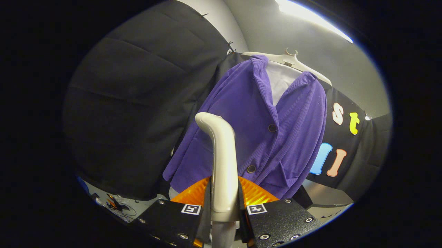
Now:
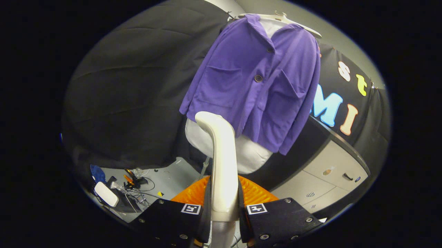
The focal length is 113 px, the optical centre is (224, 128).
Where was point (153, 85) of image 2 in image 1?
[139, 125]
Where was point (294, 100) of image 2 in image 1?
[285, 187]
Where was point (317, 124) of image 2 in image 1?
[304, 193]
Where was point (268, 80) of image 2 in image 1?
[263, 171]
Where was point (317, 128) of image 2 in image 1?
[303, 197]
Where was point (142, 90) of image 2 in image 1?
[127, 127]
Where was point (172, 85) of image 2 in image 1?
[158, 128]
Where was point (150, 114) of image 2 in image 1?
[133, 154]
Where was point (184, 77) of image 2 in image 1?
[172, 121]
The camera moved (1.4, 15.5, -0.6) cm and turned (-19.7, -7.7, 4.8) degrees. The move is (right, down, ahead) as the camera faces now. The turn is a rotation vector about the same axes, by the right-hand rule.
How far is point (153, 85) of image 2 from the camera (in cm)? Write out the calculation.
In image 1: (139, 125)
Lens distortion: too large to triangulate
Depth by eye ≈ 63.3 cm
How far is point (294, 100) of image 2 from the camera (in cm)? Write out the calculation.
In image 1: (285, 187)
Lens distortion: too large to triangulate
Depth by eye ≈ 23.7 cm
